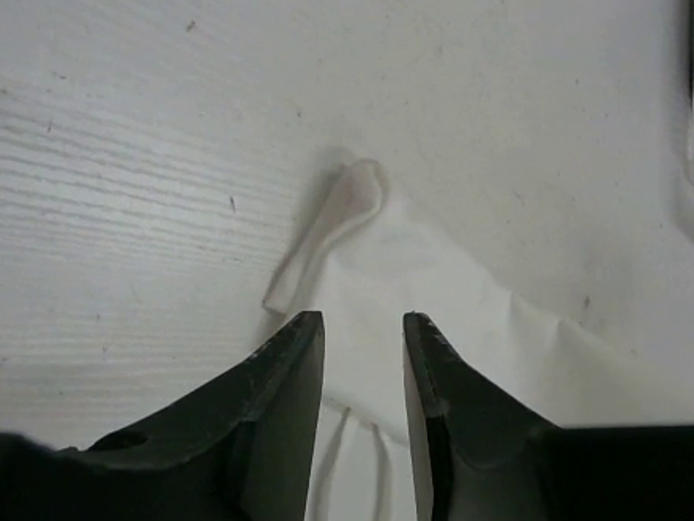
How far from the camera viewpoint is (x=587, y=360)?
1.281 feet

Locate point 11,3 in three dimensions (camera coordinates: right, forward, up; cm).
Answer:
(-9.8, 18.3, 7.5)

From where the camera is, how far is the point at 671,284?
0.56 metres

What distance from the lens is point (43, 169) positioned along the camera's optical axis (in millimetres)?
188

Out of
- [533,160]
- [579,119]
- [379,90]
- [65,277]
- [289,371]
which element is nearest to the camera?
[289,371]

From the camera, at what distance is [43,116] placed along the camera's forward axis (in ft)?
0.62

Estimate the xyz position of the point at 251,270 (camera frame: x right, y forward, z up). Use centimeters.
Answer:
(-3.6, 23.9, -0.4)

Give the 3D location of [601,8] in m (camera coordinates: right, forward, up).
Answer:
(0.201, 0.470, 0.198)

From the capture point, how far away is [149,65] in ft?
0.69

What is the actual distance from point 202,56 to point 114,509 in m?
0.20

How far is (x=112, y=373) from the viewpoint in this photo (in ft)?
0.66

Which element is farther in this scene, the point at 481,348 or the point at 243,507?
the point at 481,348

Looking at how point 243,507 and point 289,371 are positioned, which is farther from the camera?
point 289,371

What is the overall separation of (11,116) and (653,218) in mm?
513

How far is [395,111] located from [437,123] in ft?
0.11

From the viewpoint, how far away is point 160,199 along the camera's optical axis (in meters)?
0.21

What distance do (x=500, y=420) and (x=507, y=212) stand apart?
30.0 cm

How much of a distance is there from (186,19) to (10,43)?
61mm

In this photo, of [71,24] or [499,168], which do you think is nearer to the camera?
[71,24]

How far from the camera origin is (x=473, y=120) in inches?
13.52

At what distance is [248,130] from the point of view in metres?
0.24

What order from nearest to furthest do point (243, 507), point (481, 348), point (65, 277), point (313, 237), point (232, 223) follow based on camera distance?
point (243, 507)
point (65, 277)
point (232, 223)
point (313, 237)
point (481, 348)

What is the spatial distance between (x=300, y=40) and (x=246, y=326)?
120 millimetres
